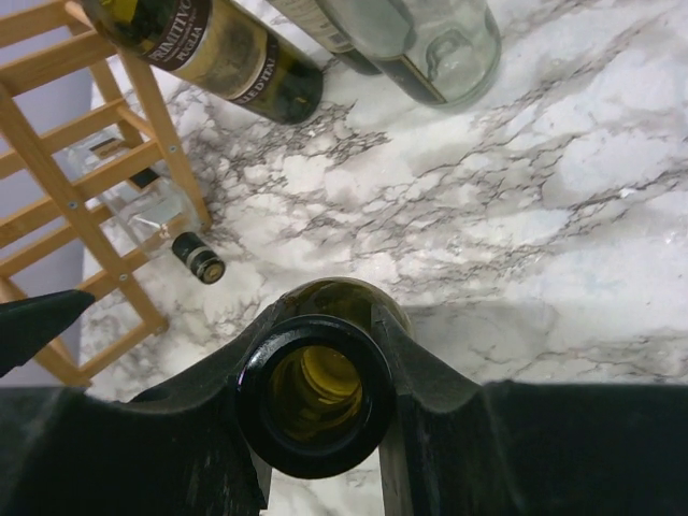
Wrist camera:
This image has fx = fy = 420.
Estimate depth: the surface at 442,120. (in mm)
355
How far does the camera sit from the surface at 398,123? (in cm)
38
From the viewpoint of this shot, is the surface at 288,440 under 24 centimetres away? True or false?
True.
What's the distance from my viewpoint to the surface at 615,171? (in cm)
28
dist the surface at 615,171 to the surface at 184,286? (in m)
0.47
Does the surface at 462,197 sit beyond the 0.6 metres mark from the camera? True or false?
False.
